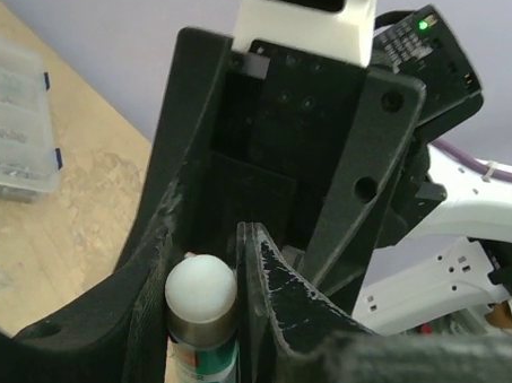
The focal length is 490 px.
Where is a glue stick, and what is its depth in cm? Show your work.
Position in the image: (201, 279)
Opposite edges: (171, 337), (234, 334)
Size in the image = sqrt((234 - 171)^2 + (337 - 334)^2) = 63 px
Actual size ≈ 1.5 cm
Distance = focal length * actual size / size in the image = 490 * 1.5 / 63 = 11.7 cm
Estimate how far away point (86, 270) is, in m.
0.54
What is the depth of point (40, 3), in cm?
72.5
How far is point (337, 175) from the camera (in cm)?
17.4
